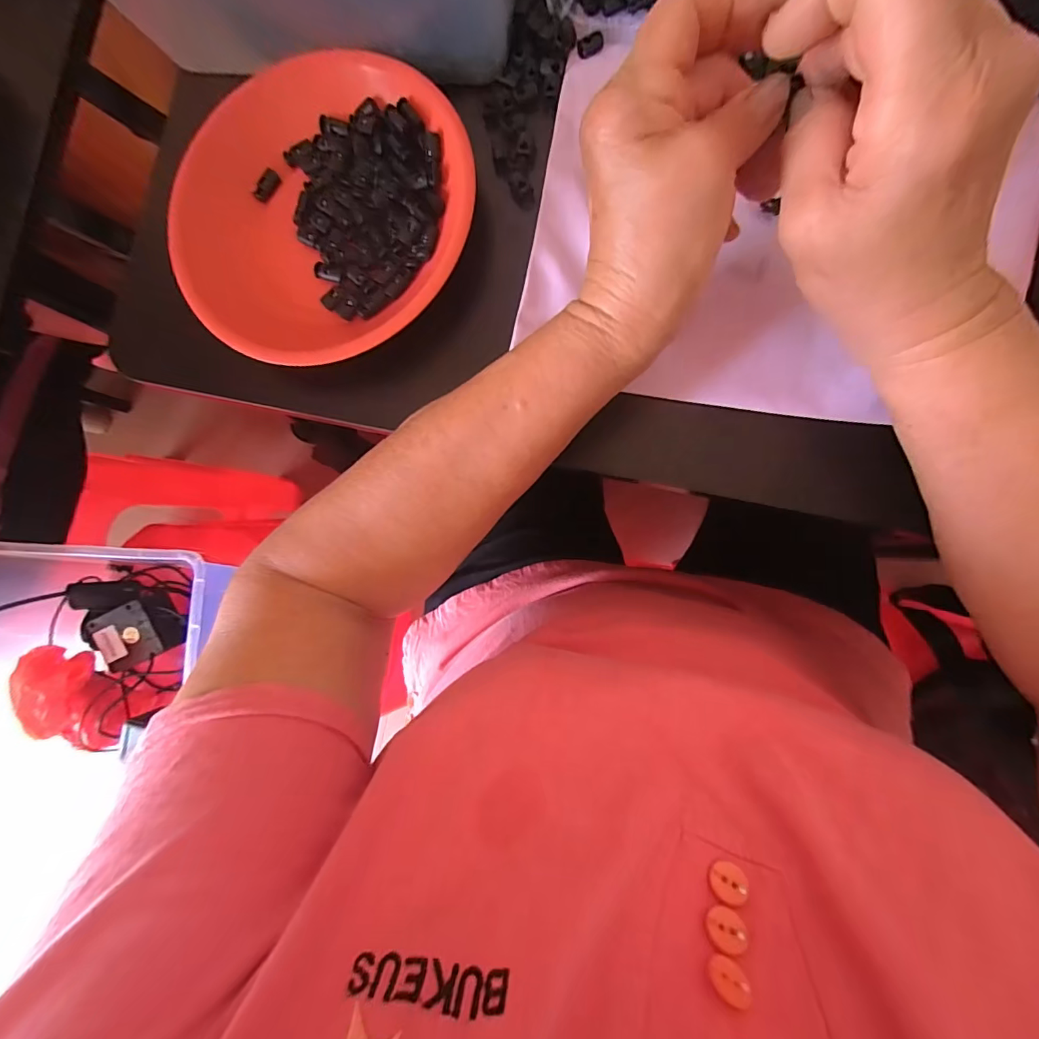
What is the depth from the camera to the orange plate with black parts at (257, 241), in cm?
29.3
